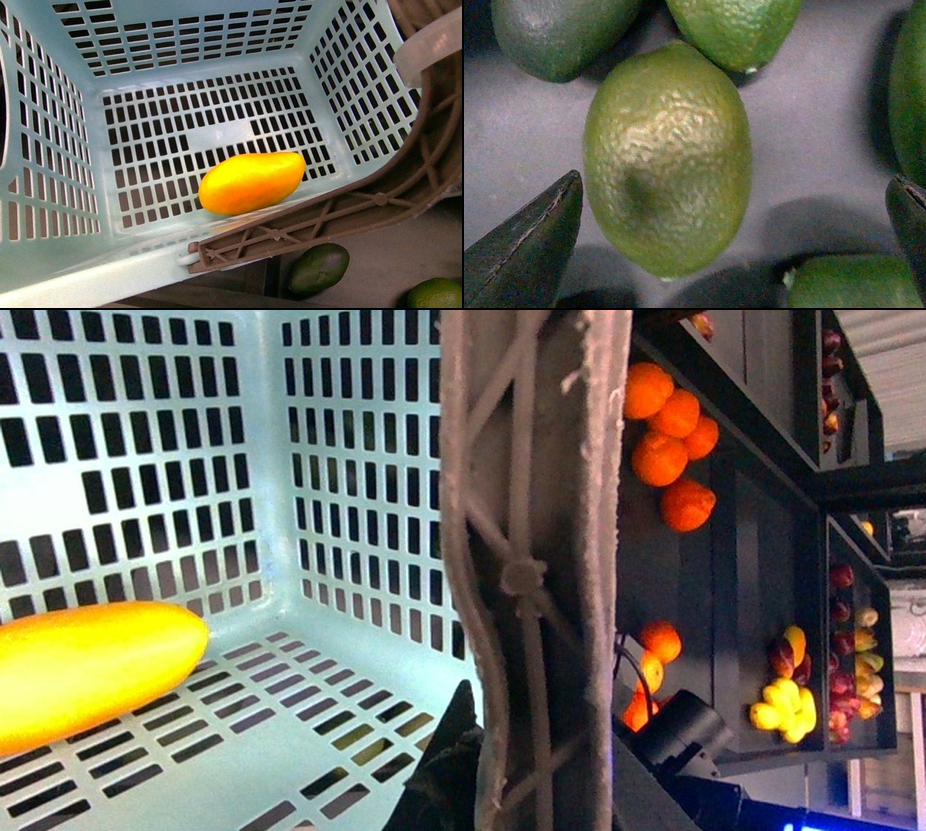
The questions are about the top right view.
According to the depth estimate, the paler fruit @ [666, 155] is 12.5 centimeters from the camera.
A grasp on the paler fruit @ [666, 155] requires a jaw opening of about 6.2 centimeters.
